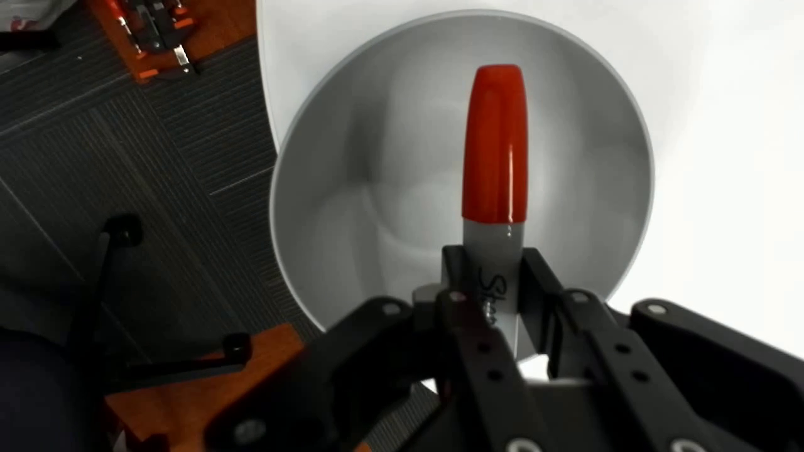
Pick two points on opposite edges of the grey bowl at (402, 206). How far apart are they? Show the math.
True size ≈ 16.3 cm
Opposite edges: (273, 181), (649, 143)
Size in the image = √((649 − 273)² + (181 − 143)²) = 378 px
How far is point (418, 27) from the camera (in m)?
0.171
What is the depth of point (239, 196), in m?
1.022
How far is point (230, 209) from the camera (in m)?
1.033
